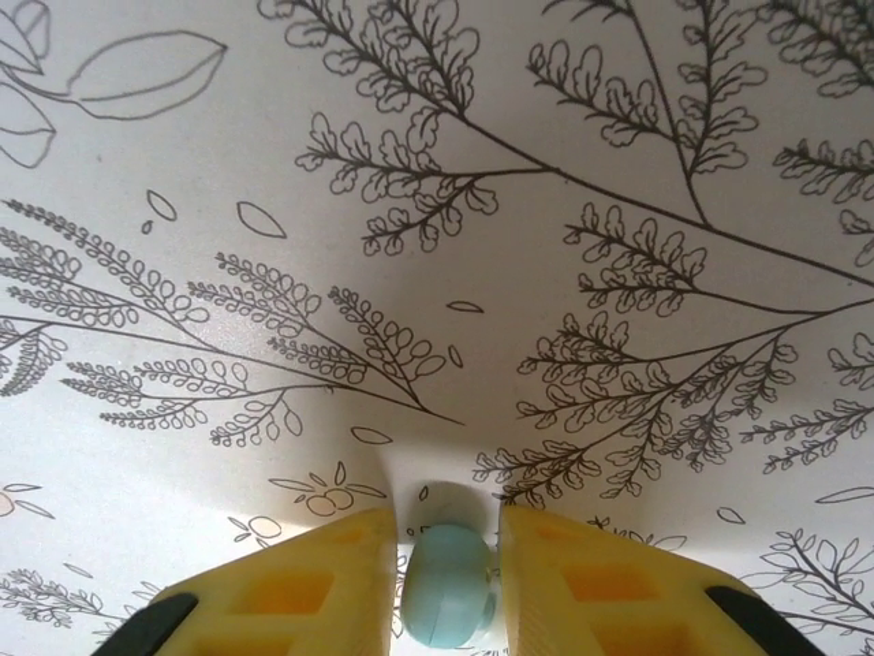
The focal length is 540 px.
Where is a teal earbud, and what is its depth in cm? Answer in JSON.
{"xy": [447, 602], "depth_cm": 8.3}
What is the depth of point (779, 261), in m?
0.067
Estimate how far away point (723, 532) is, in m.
0.090
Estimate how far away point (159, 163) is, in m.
0.067
